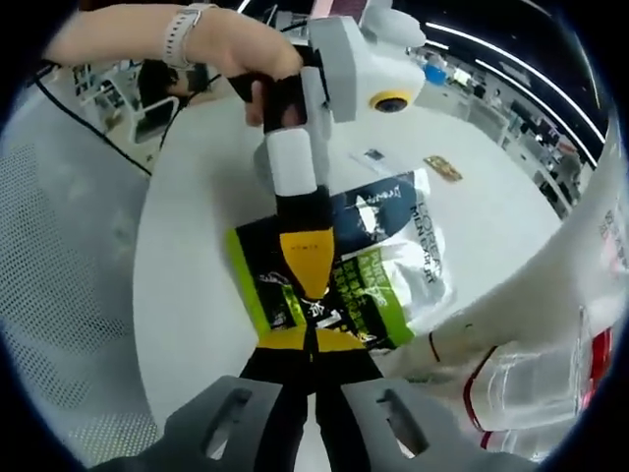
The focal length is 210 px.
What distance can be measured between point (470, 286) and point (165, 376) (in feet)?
0.867

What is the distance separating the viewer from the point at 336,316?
0.129 meters

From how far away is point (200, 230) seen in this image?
6.31 inches

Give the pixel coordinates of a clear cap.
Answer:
[521, 380]

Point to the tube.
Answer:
[560,285]

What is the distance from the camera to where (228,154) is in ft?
0.743

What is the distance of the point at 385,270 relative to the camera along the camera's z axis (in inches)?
5.41

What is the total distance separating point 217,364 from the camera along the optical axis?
0.341 feet

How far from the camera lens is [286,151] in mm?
87

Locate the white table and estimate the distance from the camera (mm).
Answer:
[187,226], 161 mm

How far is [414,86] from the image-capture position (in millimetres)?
88

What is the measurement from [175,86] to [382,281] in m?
1.508

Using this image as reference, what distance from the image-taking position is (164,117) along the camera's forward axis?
0.896m

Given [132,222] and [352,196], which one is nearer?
[352,196]

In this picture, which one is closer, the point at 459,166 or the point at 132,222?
the point at 132,222

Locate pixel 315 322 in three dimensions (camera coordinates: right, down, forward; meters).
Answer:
(0.003, 0.055, 0.126)

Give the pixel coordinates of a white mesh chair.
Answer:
(59,315)

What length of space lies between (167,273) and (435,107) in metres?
2.740

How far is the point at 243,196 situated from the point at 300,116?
0.120 metres

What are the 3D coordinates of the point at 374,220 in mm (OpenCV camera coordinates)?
(42, -11, 135)
